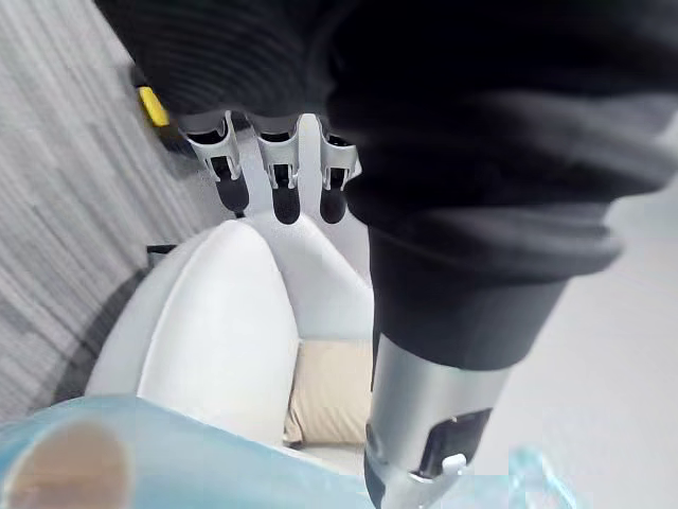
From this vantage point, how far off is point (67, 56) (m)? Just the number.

0.779

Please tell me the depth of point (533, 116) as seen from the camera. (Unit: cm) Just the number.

4.6

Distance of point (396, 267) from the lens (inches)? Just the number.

2.6

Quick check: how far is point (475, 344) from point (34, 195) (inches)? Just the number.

36.0

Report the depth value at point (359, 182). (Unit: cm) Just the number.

6.8

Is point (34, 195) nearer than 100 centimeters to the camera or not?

yes

